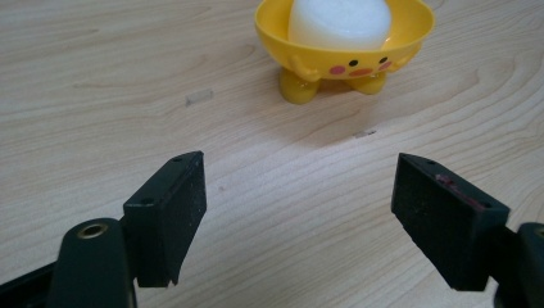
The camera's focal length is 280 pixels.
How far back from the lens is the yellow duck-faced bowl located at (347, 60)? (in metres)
0.170 metres

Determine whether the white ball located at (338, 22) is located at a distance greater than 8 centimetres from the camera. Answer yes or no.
yes

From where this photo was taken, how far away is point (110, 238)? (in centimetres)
6.2 centimetres

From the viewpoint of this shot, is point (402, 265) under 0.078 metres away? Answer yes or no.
no

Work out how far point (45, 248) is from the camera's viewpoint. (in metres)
0.148 metres

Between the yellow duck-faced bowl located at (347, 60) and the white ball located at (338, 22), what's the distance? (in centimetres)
2.3 centimetres

